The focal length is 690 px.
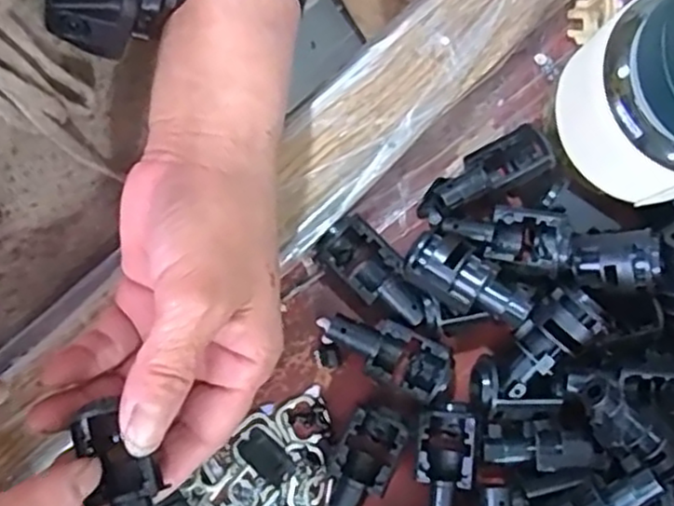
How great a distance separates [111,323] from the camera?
0.26m

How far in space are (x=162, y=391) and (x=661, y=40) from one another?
0.20m

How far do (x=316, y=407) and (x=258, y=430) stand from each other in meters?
0.03

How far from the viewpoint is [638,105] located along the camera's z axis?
251mm

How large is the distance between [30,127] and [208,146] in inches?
2.92

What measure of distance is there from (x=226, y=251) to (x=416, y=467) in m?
0.13

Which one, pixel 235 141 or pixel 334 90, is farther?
pixel 334 90

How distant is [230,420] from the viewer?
245 mm

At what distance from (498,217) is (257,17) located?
12.7 centimetres

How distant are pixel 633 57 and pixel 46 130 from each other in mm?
217

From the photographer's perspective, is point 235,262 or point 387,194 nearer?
point 235,262

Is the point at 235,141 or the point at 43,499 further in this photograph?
the point at 235,141

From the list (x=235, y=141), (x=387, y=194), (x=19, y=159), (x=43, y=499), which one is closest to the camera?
(x=43, y=499)

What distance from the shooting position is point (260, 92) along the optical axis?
0.24 meters

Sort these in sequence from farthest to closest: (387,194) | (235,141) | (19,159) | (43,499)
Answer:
(387,194)
(19,159)
(235,141)
(43,499)

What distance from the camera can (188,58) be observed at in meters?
0.25

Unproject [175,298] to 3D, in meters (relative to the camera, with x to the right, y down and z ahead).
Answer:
(-0.050, 0.014, 0.218)

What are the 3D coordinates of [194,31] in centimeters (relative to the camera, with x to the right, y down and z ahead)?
(-5.0, -7.8, 25.1)

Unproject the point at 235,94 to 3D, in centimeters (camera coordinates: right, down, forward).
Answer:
(-3.4, -5.4, 24.0)

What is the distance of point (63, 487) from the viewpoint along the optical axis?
206 millimetres

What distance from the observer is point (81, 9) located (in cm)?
25.0

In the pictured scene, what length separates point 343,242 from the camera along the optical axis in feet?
0.97

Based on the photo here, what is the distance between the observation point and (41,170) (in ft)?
0.92
